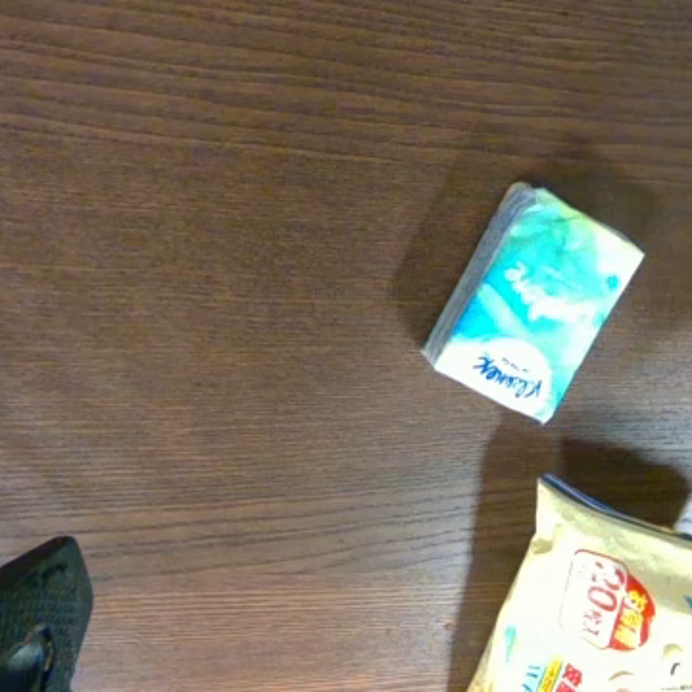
How far does the camera sit from the teal tissue pack at (554, 262) in inches? A rough figure will do. Leave out the unit.
Answer:
9
Hey, how wide's the teal tissue pack at (554, 262) in inches? A rough figure will do. Leave out the unit.
Answer:
2
